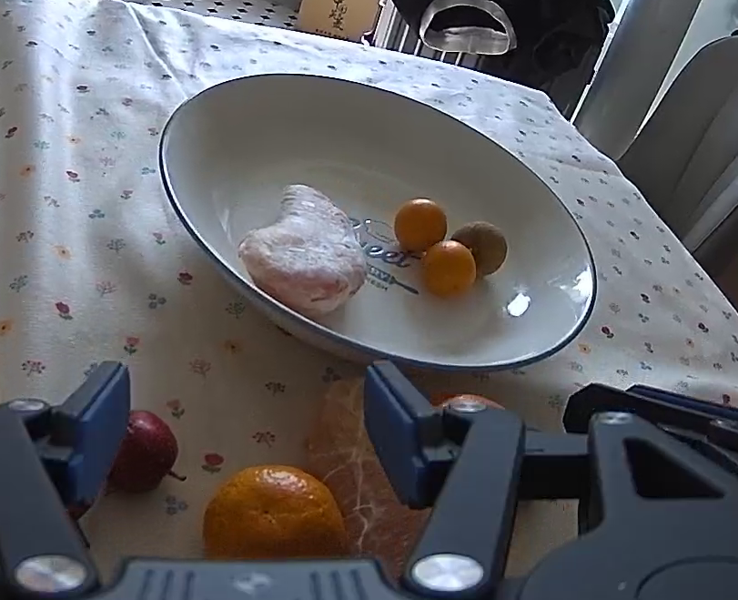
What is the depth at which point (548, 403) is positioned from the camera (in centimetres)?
28.2

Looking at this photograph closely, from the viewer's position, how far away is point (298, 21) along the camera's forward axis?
2368 mm

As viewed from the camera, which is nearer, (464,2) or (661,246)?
(661,246)

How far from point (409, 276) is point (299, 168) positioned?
81 millimetres

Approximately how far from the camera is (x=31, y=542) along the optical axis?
0.062m

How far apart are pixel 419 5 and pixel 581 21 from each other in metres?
0.307

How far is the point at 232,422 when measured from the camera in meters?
0.225

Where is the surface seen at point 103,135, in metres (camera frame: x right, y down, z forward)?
(-0.133, -0.082, 0.315)

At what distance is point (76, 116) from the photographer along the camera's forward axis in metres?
0.319

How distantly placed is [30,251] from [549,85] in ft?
3.946

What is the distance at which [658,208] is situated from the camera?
1.210 meters

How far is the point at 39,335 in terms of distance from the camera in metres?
0.215

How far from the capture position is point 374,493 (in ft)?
0.621

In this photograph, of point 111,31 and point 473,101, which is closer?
point 111,31

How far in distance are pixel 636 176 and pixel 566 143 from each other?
0.838 metres

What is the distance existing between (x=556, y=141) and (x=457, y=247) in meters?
0.258

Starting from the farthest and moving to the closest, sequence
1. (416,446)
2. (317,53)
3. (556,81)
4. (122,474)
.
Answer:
(556,81), (317,53), (122,474), (416,446)

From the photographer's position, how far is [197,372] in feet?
0.769

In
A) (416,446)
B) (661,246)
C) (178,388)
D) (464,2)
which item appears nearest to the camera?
(416,446)

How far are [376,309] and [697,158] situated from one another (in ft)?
3.509

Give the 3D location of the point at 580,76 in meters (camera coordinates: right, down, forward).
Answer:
(0.437, -0.430, 1.262)

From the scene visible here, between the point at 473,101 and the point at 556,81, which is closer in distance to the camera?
the point at 473,101

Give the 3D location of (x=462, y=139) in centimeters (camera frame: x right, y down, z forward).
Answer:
(5.4, -8.8, 37.0)
